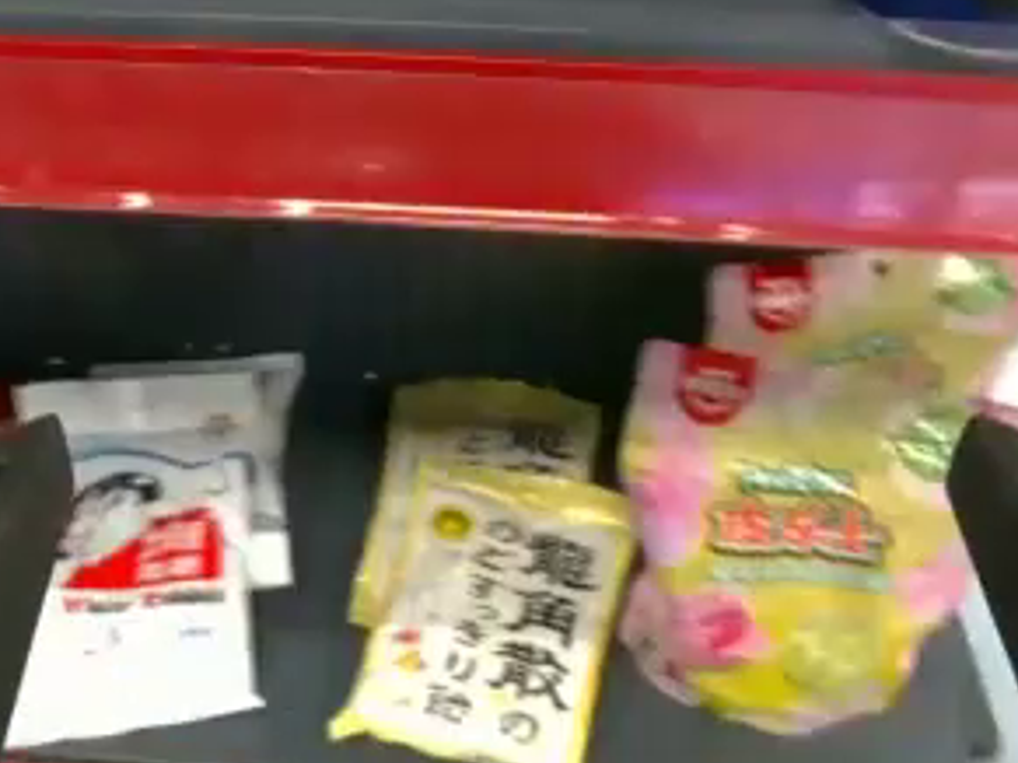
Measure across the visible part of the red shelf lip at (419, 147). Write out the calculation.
Real size ~ 3.8 cm
Edges: (416, 221), (423, 53)
Size in the image = sqrt((423 - 416)**2 + (221 - 53)**2) = 168 px
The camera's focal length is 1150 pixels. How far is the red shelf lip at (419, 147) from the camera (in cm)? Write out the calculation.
Distance = focal length * real size / size in the image = 1150 * 3.8 / 168 = 26.0 cm
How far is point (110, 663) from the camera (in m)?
0.63
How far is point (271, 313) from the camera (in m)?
0.74
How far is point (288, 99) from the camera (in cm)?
27.0
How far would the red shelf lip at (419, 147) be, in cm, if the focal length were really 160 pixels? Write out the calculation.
Distance = focal length * real size / size in the image = 160 * 3.8 / 168 = 3.6 cm
